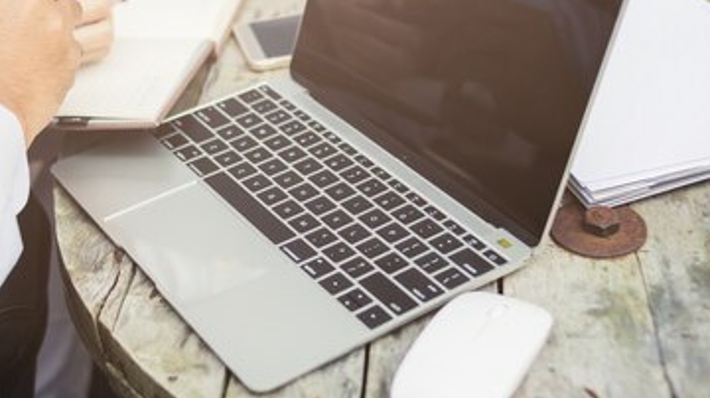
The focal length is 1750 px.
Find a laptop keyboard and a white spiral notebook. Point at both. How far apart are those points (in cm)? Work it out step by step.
Laptop keyboard: pixel (326, 203), depth ≈ 107.3 cm
White spiral notebook: pixel (695, 101), depth ≈ 112.1 cm
Difference in the image plane ≈ 24.6 cm
Depth difference = 112.1 − 107.3 = 4.8 cm
Total distance = √(difference in the image plane² + depth difference²) = √(24.6² + 4.8²) = 25.1 cm
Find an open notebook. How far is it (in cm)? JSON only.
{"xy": [139, 48], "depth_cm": 122.0}
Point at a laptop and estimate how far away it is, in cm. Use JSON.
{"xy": [377, 123], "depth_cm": 113.1}
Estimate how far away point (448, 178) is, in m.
1.073
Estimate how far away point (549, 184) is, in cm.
101.2
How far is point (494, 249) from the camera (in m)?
1.027
